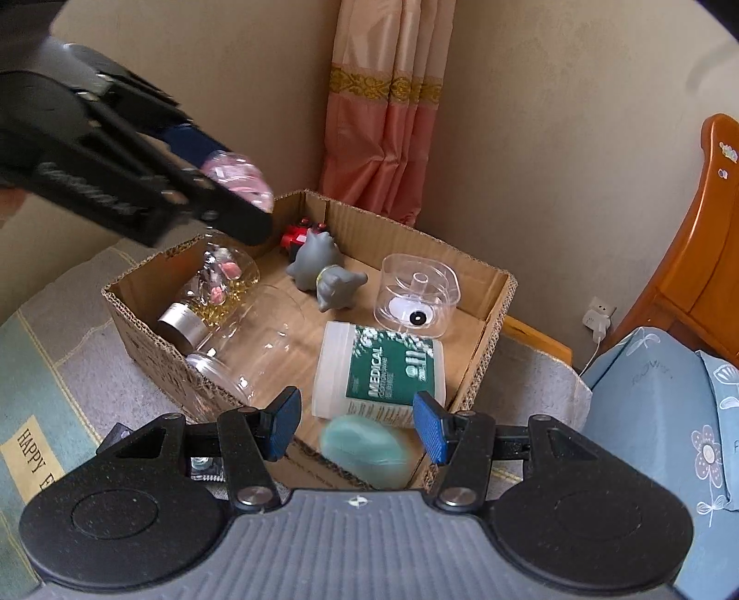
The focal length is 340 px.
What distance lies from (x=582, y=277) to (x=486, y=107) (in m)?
0.56

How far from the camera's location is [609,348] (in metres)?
0.79

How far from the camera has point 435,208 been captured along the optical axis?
100.5 cm

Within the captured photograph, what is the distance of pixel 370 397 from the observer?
203 mm

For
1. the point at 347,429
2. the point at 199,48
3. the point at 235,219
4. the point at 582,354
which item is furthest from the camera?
the point at 582,354

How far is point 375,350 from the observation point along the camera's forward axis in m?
0.23

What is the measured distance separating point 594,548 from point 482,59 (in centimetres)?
100.6

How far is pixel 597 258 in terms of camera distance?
813 mm

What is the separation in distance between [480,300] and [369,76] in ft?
1.67

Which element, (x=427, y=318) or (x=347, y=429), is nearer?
(x=347, y=429)

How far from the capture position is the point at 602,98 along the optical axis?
1.870 feet

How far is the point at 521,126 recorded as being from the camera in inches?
29.02

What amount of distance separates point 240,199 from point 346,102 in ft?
2.09

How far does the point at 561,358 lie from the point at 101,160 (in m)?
0.41

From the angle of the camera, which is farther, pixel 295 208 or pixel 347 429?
pixel 295 208

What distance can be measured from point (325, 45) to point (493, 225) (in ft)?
2.23

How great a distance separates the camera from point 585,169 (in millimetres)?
705

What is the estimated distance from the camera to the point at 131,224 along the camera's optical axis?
0.262 ft

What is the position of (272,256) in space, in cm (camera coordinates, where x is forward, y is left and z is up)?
(36.2, 9.5, 6.6)

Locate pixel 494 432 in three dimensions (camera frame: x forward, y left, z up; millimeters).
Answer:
(83, -36, -31)

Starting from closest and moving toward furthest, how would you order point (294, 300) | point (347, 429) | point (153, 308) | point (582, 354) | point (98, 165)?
point (98, 165) → point (347, 429) → point (153, 308) → point (294, 300) → point (582, 354)

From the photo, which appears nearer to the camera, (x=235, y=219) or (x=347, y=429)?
(x=235, y=219)

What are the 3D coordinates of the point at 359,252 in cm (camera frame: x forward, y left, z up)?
(37.8, 0.1, 7.2)
